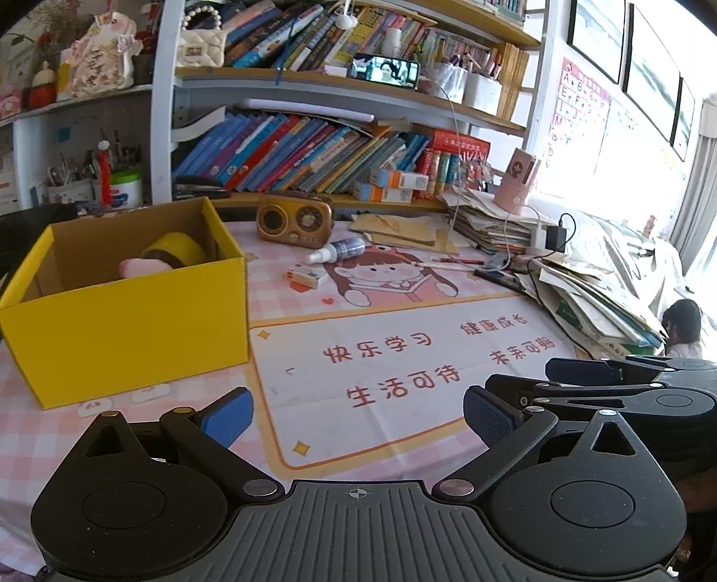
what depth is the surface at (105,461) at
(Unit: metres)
0.056 m

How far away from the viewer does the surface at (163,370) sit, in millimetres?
274 mm

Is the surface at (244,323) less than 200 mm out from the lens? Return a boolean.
false

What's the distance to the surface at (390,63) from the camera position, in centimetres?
60.8 cm

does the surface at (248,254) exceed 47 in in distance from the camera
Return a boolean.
false

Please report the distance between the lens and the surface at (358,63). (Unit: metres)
0.609 m

